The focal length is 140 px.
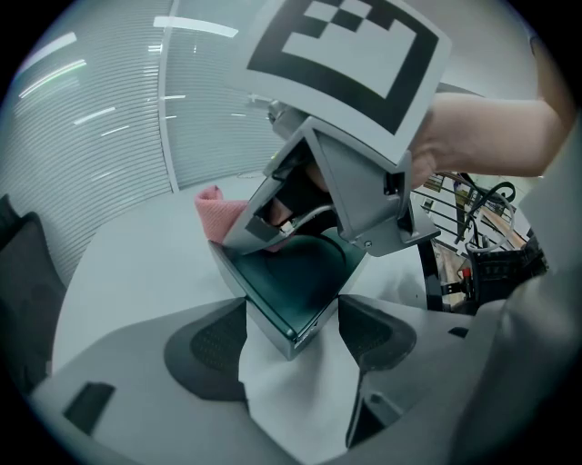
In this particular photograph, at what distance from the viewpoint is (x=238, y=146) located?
741mm

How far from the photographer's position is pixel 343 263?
11.9cm

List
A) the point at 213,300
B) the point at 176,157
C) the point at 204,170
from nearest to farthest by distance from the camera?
the point at 213,300
the point at 176,157
the point at 204,170

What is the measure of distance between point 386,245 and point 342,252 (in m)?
0.043

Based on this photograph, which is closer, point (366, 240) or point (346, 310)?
point (346, 310)

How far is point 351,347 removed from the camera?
2.08 inches

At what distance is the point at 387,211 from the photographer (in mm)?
64

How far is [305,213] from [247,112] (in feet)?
3.163

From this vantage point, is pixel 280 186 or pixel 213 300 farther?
pixel 213 300

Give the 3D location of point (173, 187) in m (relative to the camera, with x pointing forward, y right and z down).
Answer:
(0.556, -0.602, -0.225)

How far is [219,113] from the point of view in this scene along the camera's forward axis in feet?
1.851

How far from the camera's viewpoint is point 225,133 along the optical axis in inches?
25.37

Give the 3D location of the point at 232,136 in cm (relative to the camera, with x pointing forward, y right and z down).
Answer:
(68.2, -34.9, -56.4)

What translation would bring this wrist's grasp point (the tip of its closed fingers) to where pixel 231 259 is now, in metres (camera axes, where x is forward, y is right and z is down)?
(0.013, -0.065, -0.027)

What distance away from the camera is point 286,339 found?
6.7 cm

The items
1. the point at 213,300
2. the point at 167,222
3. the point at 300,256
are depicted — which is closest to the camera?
the point at 300,256

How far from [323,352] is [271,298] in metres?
0.087

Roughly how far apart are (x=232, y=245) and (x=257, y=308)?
0.066m

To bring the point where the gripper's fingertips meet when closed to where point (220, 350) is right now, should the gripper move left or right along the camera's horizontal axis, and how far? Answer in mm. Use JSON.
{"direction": "left", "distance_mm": 35}

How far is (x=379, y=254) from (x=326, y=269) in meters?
0.049

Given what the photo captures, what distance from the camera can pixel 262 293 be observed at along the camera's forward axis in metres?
0.088

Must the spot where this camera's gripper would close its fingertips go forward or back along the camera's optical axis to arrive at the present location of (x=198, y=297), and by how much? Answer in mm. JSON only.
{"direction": "forward", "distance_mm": 43}

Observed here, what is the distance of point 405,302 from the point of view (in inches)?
5.67

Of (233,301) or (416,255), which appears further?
(416,255)

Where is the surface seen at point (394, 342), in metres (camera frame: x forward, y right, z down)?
(0.029, 0.031, 0.034)

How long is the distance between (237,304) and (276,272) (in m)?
0.050

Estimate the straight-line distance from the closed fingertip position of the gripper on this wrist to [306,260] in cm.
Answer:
3.0
